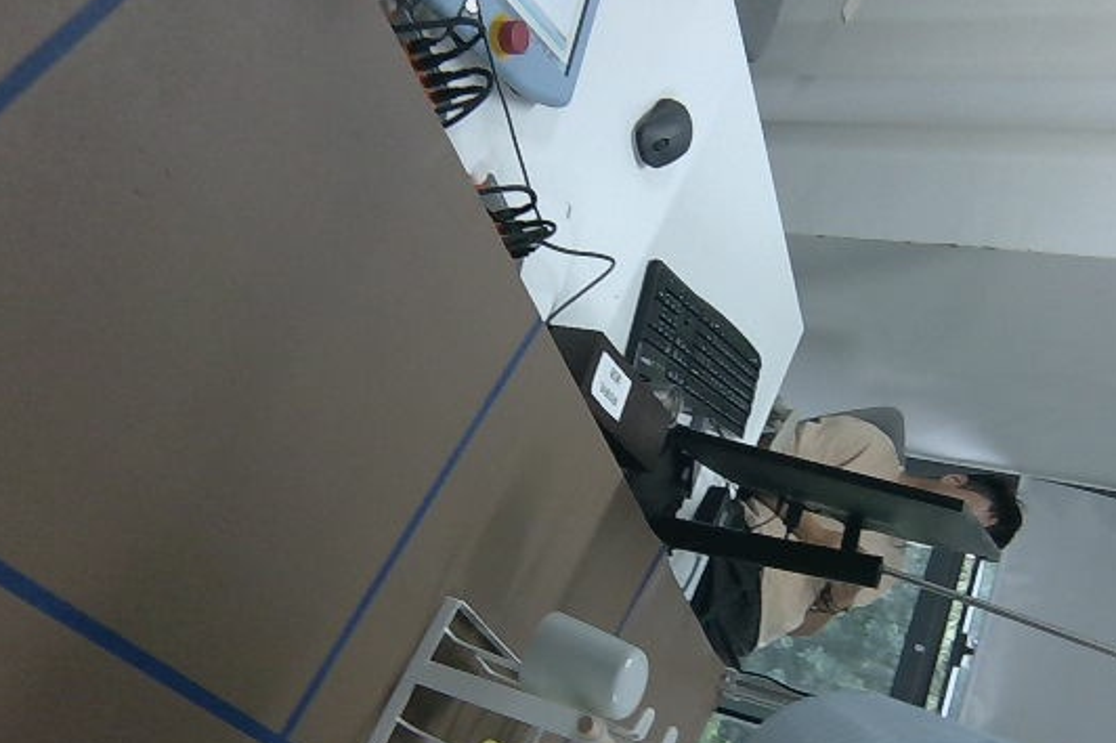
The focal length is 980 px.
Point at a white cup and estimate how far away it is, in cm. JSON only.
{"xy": [586, 668], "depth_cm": 75.8}
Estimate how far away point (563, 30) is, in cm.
93.6
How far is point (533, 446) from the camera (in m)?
0.879
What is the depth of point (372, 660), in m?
0.729
